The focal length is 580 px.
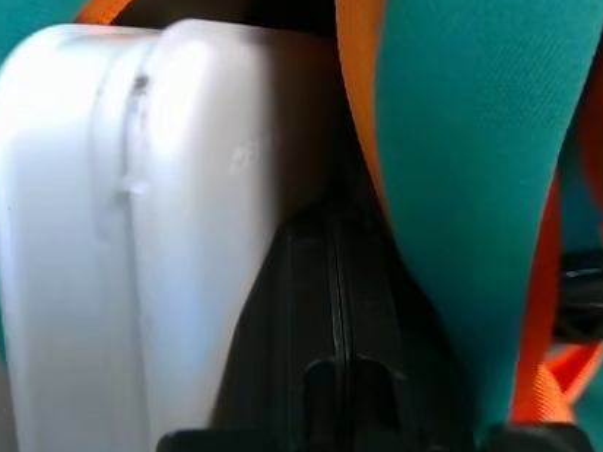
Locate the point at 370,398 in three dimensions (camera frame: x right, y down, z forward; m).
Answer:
(0.008, 0.021, 0.072)

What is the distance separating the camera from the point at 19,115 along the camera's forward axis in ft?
0.245

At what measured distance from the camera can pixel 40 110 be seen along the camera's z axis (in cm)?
7.5

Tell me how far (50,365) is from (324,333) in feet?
0.133

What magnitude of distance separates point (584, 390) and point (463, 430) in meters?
0.138

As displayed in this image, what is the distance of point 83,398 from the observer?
0.085 m

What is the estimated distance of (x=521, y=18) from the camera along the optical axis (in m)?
0.069

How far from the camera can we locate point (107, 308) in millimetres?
81

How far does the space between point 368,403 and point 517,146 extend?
3.7cm

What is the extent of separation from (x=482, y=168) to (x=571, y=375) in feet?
0.436

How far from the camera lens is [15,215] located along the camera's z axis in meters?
0.078

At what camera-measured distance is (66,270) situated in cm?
8.0

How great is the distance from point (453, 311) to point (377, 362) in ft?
0.056

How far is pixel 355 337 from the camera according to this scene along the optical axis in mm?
78

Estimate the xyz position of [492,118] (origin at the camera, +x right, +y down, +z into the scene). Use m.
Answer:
(0.024, -0.014, 0.072)

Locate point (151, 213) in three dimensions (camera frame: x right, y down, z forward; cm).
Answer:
(-2.0, -0.2, 7.5)

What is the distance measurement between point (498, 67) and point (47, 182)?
6.1cm

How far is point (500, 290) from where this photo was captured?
0.081 meters
